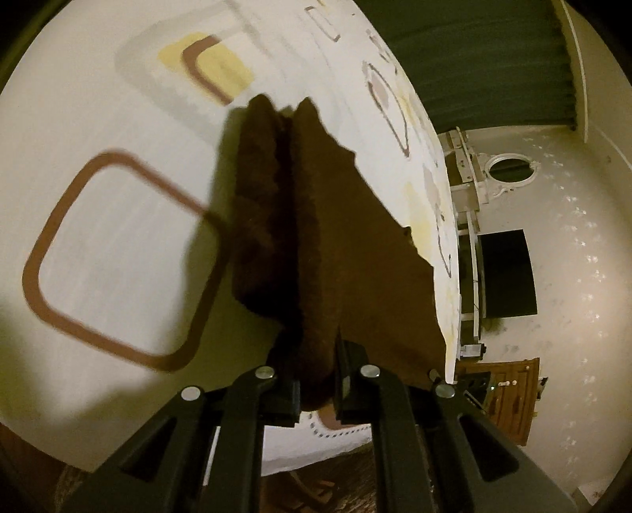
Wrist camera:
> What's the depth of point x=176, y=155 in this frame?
4.3 in.
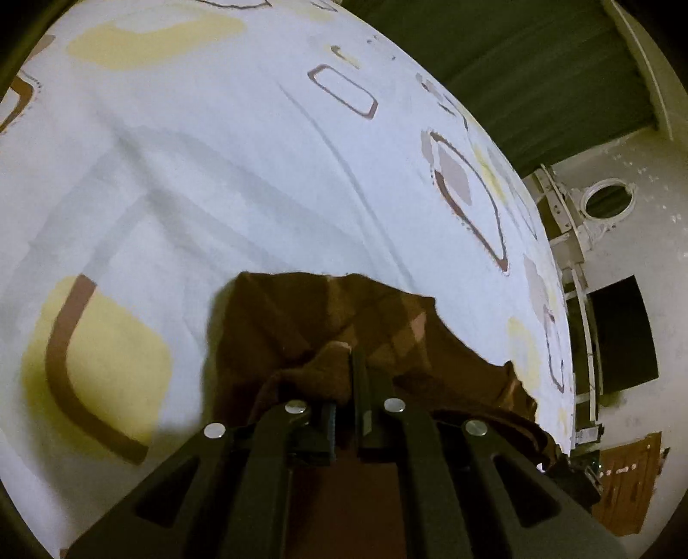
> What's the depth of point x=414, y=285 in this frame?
8.5 in.
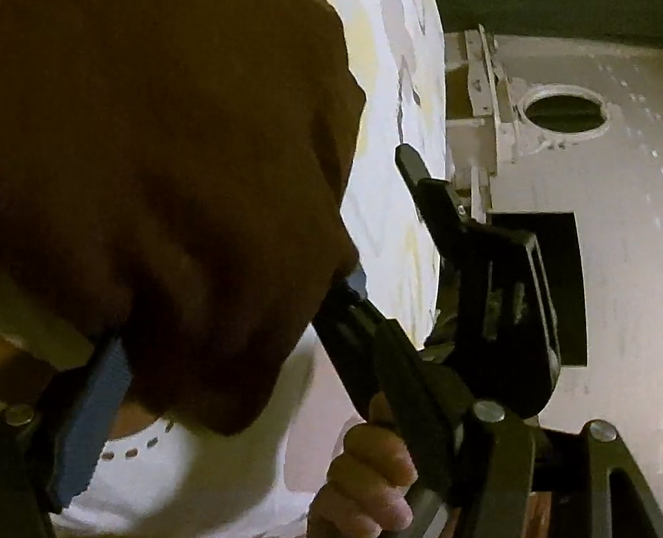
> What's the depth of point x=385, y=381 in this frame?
4.3 in.
